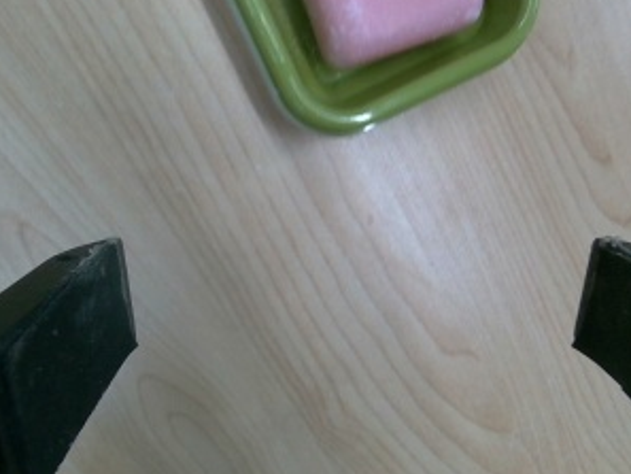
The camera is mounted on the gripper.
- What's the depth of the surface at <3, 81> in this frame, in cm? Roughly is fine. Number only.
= 16
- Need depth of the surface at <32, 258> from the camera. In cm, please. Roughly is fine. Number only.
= 18
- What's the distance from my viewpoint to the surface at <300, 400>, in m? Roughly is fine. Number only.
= 0.20
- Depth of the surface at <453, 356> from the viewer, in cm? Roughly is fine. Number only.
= 20
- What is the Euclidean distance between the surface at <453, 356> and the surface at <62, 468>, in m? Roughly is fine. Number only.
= 0.17
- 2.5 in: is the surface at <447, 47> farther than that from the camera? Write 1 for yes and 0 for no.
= 1
